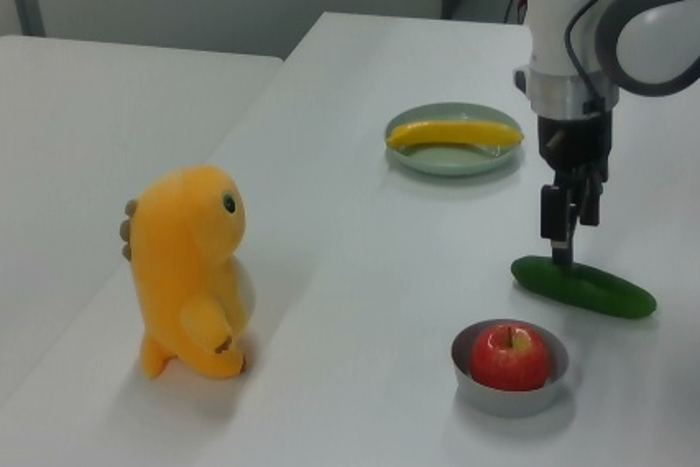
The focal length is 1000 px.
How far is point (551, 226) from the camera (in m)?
1.086
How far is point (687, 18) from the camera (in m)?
0.852
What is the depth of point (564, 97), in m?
1.011
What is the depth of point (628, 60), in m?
0.882
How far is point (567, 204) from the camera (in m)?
1.049
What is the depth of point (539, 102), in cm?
103.7
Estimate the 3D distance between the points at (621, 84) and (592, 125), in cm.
11.2
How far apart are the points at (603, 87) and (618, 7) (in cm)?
13.4
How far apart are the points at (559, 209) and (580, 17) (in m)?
0.198
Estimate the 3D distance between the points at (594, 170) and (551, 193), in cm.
7.9
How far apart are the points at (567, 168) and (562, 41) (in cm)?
14.0
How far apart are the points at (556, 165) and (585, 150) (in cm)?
3.5
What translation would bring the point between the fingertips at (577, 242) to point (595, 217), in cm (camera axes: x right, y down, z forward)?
2.7, -2.9, 2.0
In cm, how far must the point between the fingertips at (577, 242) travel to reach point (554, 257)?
5.9
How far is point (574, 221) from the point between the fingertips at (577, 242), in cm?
7.1
